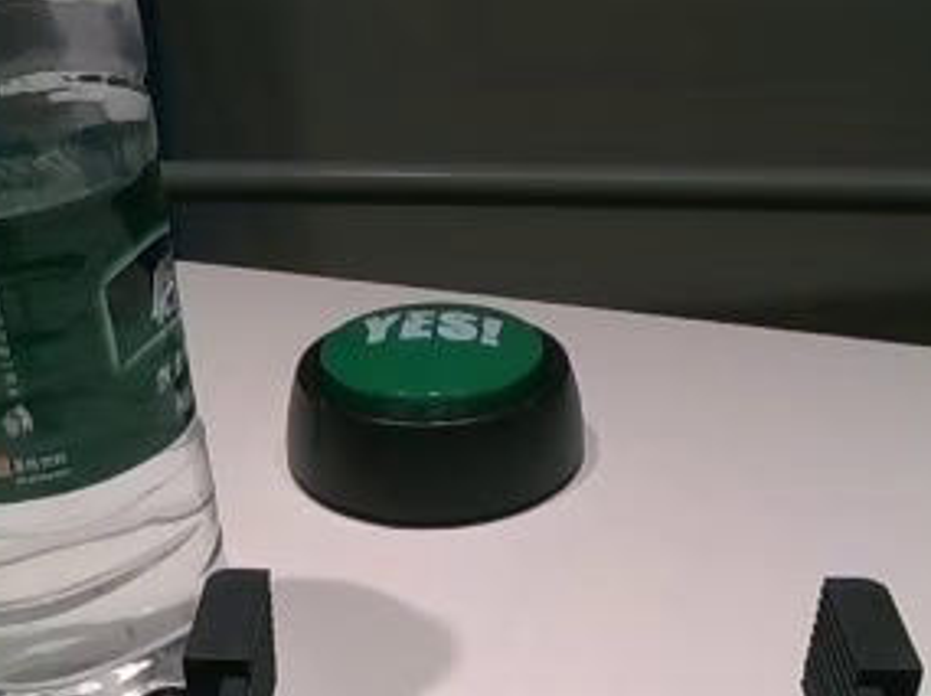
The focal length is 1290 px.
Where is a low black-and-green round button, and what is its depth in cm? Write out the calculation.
Position in the image: (432, 406)
Endpoints: (292, 413), (579, 413)
Span in pixels = 579 - 292 = 287 px
Actual span ≈ 8.1 cm
Distance from the camera = focal length * actual span / span in pixels = 1290 * 8.1 / 287 = 36.4 cm
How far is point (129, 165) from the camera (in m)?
0.226
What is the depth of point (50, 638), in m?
0.250
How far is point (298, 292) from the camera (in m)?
0.502
